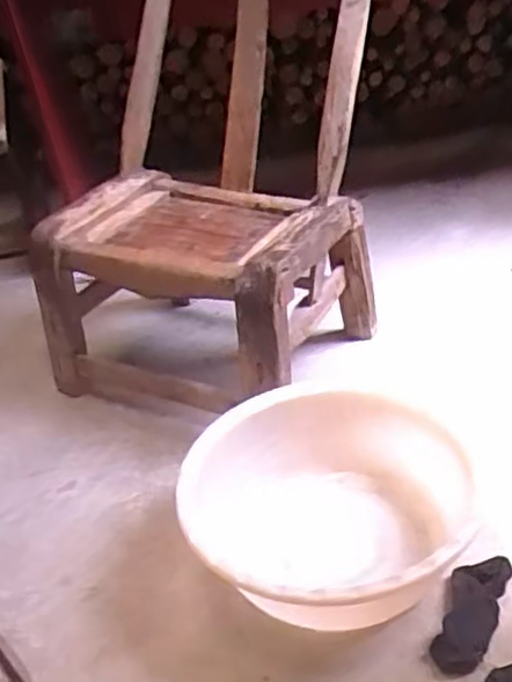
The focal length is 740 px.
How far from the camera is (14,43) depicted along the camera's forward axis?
1.913m

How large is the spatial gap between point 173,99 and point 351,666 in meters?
1.616

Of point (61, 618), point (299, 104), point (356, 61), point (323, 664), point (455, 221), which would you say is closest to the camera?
point (323, 664)

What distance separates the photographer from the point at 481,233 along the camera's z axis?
1.577 m

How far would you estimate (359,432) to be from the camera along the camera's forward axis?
1.000 meters

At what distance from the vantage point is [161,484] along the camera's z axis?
106.2 centimetres

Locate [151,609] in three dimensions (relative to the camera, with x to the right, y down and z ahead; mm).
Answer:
(-126, 324, 888)

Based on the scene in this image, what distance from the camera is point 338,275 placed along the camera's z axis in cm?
119.1

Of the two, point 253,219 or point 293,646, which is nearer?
point 293,646

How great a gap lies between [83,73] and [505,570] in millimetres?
1646

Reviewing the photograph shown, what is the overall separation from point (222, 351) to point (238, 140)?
14.05 inches

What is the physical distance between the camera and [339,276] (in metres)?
1.194

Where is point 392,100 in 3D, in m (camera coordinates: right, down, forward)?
(0.382, -0.670, 2.112)

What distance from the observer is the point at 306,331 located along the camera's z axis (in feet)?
3.661

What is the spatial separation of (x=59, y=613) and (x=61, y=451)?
31.3 centimetres

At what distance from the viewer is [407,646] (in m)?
0.788

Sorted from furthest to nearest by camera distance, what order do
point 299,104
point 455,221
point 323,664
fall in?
point 299,104 > point 455,221 > point 323,664

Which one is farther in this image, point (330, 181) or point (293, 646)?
point (330, 181)

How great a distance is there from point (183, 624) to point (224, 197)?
691 millimetres

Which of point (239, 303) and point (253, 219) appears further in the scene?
point (253, 219)

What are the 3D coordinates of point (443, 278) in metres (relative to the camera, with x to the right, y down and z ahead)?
(0.372, -0.124, 1.466)

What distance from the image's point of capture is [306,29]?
1828 mm

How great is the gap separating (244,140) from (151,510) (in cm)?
61.9
